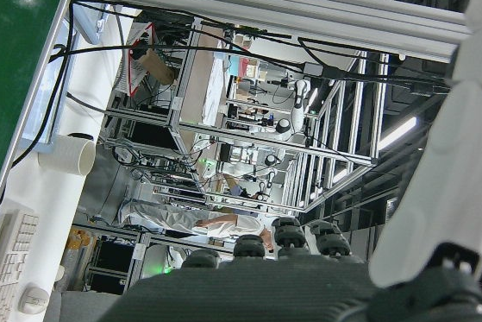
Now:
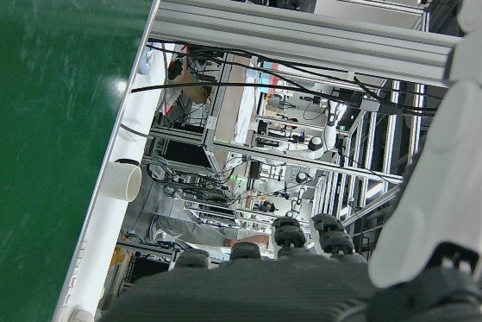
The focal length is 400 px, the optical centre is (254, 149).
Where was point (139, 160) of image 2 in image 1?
[94, 135]
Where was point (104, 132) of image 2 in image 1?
[21, 85]
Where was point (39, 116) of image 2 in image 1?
out of view
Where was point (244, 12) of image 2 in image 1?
out of view
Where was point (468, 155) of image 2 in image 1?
moved
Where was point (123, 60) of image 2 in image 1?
[42, 7]
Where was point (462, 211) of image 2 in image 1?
moved
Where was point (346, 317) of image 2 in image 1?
on the gripper
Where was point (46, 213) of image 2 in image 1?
out of view
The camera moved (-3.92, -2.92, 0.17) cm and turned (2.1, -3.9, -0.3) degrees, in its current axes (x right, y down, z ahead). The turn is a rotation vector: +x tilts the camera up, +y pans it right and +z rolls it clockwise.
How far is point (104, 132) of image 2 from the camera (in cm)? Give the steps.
In image 1: (21, 85)
Lens distortion: small
Without the rotation = (21, 85) rotated by (-2.1, 3.9, 0.3) degrees = (57, 101)
Shift in x = 57 - 104 = -47 px
Pixels from centre = 57 - 254 = -197 px
Depth = (focal length × move right - pixels from centre × move ahead) / shift = (400 × (-3.92) - (-197) × 0.17) / (-47) = (-1568 - (-33.49)) / (-47) = -1534.51 / (-47) = 32.6 cm
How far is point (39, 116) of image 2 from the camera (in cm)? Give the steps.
In image 1: out of view, so can't triangulate
Depth ≈ 23.4 cm
